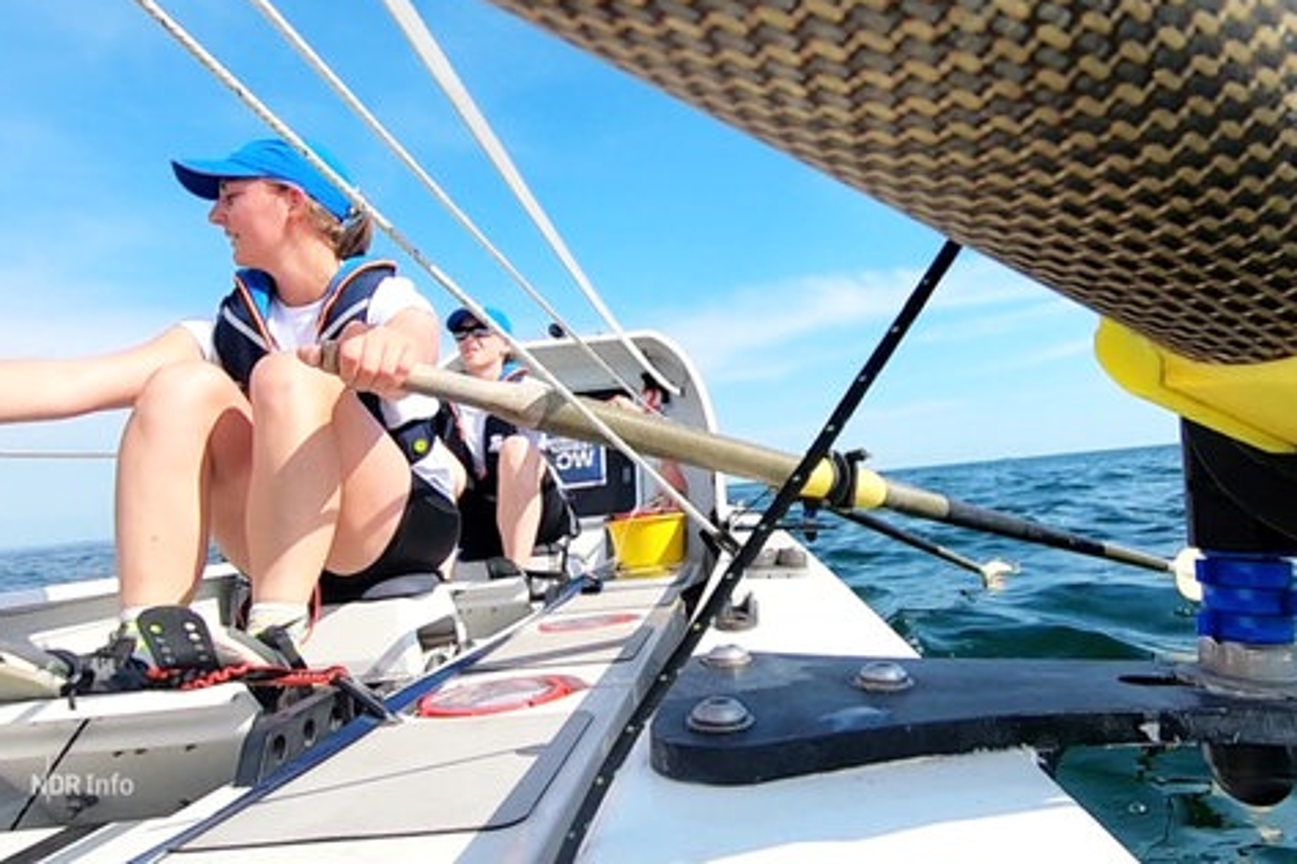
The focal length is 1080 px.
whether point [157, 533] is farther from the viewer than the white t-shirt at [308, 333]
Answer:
no
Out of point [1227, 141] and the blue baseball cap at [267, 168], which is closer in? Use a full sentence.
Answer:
Weighing point [1227, 141] against the blue baseball cap at [267, 168] for camera distance, the nearer is point [1227, 141].
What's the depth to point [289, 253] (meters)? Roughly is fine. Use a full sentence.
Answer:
Point [289, 253] appears at a camera distance of 1.82 m.
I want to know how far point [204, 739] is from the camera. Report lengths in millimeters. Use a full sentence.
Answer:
Measured from the camera, point [204, 739] is 1271 mm away.
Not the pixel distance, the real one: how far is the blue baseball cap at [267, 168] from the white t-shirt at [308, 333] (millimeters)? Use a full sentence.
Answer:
Measured point to point, the blue baseball cap at [267, 168] and the white t-shirt at [308, 333] are 283 mm apart.
